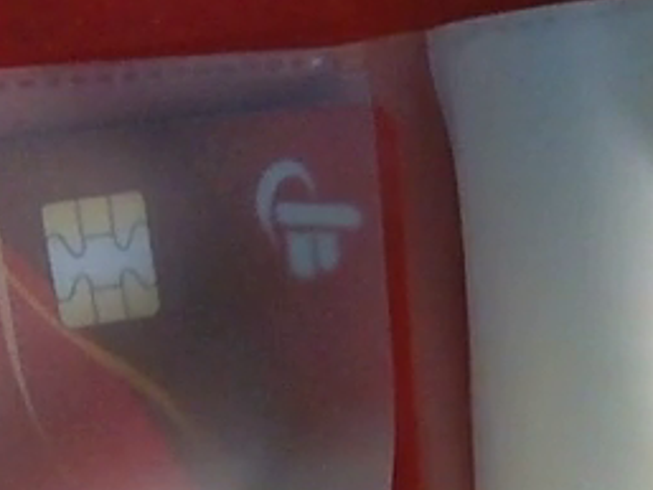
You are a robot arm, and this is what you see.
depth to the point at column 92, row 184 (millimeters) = 91
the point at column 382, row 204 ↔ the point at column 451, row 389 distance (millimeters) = 21
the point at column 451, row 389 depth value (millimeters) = 104
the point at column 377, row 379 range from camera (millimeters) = 101
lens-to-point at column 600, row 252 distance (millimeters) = 95
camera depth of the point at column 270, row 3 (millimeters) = 94
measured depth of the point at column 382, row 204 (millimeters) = 99
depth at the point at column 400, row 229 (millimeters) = 99
